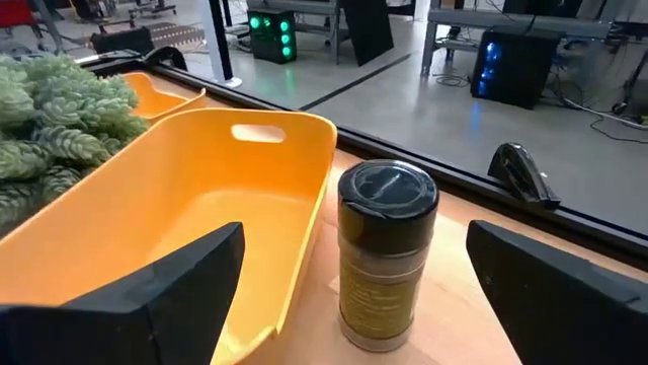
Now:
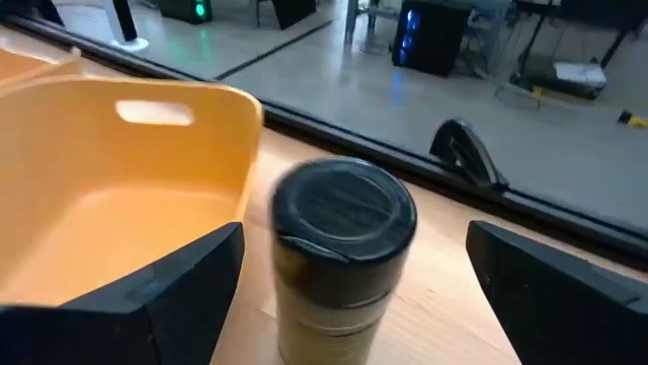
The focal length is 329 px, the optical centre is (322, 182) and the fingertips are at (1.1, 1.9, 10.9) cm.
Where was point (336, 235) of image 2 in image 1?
[380, 202]
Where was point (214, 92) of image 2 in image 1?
[300, 118]
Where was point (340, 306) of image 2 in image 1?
[383, 256]
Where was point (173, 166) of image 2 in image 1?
[266, 175]
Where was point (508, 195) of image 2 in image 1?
[561, 212]
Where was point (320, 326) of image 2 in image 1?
[369, 274]
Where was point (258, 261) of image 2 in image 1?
[328, 249]
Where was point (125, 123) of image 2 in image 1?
[235, 141]
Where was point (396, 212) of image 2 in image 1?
[423, 191]
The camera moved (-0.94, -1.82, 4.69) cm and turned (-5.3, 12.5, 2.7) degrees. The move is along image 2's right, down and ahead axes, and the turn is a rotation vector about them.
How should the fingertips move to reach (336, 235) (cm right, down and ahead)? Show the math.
Same point in image 1: (380, 202)
Lens distortion: small
With the camera's turn undone = (380, 202) rotated by (5.3, -12.5, -2.7) degrees = (308, 170)
Disparity in y = 170 - 235 = -65 px
Pixels from centre = 170 - 182 = -12 px
Depth = (focal length * move down - pixels from centre * move ahead) / disparity = (329 * (-1.82) - (-12) * 4.69) / (-65) = (-598.78 - (-56.28)) / (-65) = -542.5 / (-65) = 8.3 cm
Right of the camera = (x - centre x) * depth / focal length = (336 - 322) * 8.3 / 329 = 0.4 cm
Down from the camera = (y - centre y) * depth / focal length = (235 - 182) * 8.3 / 329 = 1.3 cm
From the fingertips = (right, down, depth) - fingertips = (0.4, 1.3, 8.3) - (1.1, 1.9, 10.9) = (-0.7, -0.6, -2.6) cm
Would the fingertips close on that exact spot? maybe
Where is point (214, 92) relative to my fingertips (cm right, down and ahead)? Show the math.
Same point in image 1: (300, 118)
Lens distortion: small
With the camera's turn undone = (300, 118) rotated by (5.3, -12.5, -2.7) degrees = (220, 85)
Disparity in y = 85 - 92 = -7 px, too small to triangulate
Depth by eye: about 20.4 cm
Right of the camera = (x - centre x) * depth / focal length = (214 - 322) * 20.4 / 329 = -6.7 cm
Down from the camera = (y - centre y) * depth / focal length = (92 - 182) * 20.4 / 329 = -5.6 cm
From the fingertips = (right, down, depth) - fingertips = (-6.7, -5.6, 20.4) - (1.1, 1.9, 10.9) = (-7.8, -7.5, 9.5) cm
Would the fingertips close on that exact spot? no
